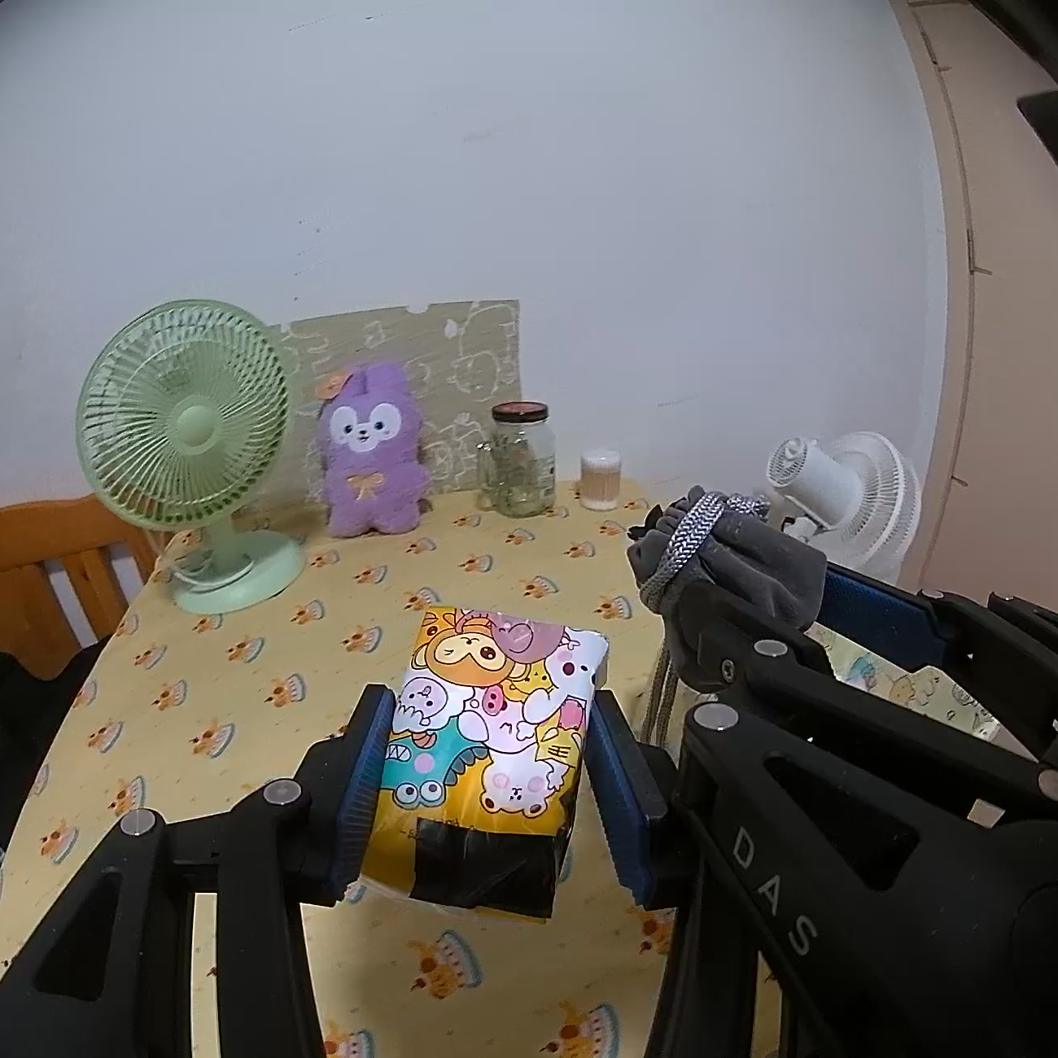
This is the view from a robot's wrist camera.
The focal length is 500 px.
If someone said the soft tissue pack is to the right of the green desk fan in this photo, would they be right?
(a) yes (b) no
a

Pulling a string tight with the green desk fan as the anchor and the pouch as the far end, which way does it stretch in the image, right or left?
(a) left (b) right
b

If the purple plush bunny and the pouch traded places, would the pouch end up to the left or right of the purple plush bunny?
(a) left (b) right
a

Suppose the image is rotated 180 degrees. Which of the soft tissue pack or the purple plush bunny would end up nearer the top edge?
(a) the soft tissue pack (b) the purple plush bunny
a

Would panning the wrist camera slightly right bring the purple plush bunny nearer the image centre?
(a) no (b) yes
a

